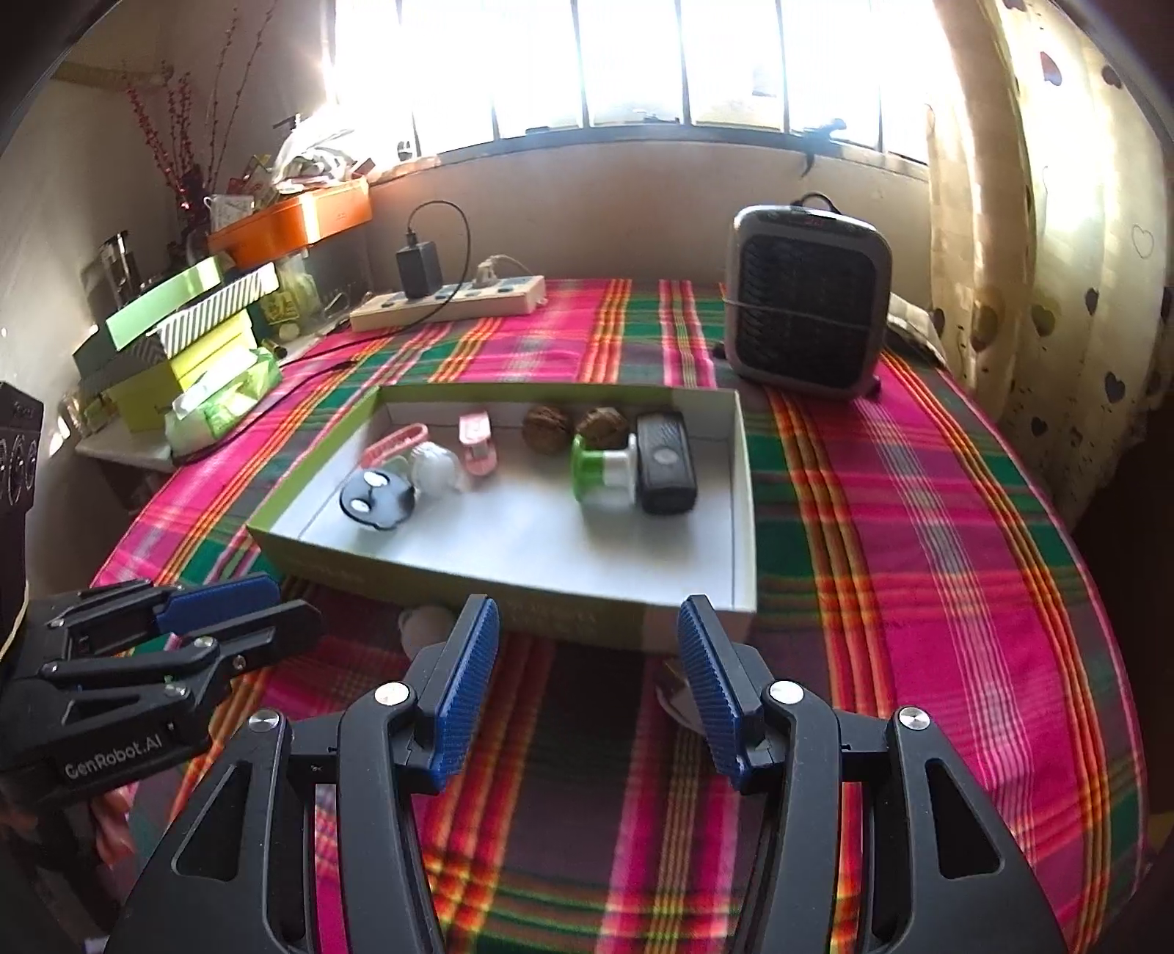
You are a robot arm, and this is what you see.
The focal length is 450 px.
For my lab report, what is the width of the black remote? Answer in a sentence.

My estimate is 0.026 m.

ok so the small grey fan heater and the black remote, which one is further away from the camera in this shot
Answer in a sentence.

That's the small grey fan heater.

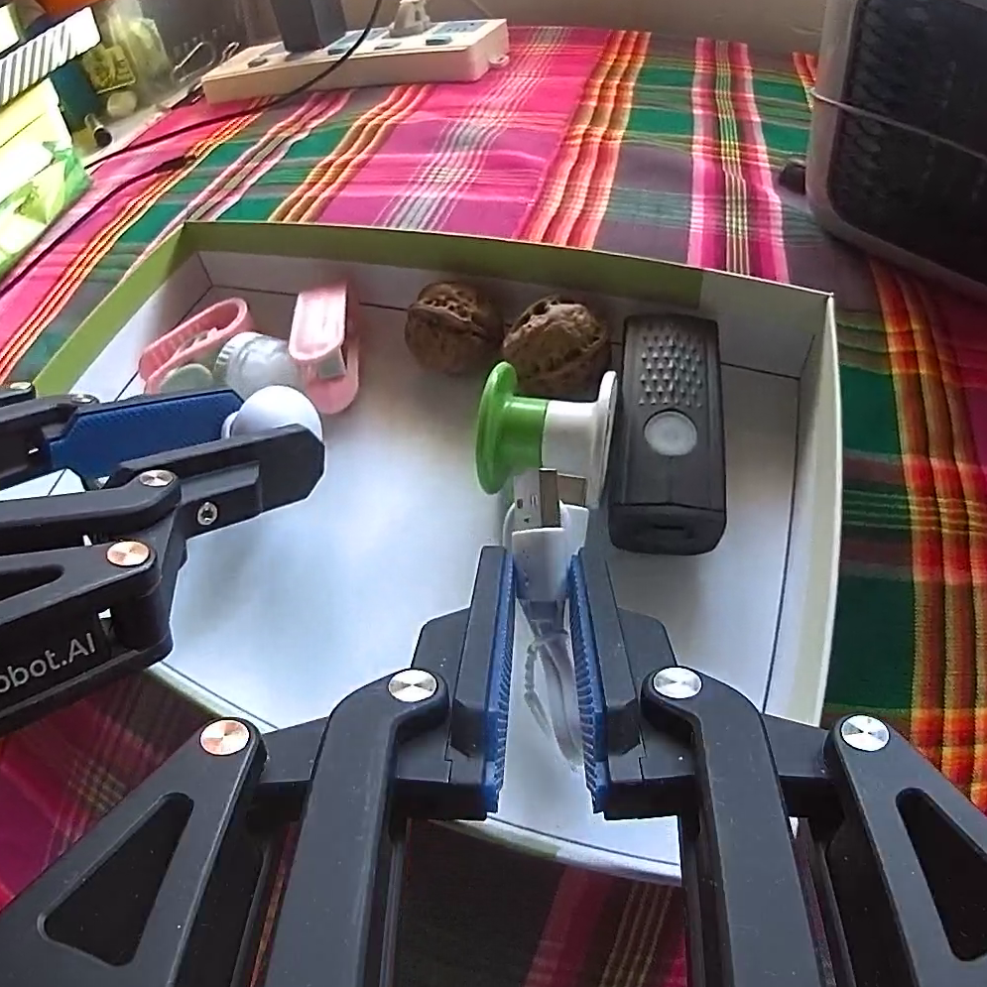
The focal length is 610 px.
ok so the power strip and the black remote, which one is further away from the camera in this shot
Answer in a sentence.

That's the power strip.

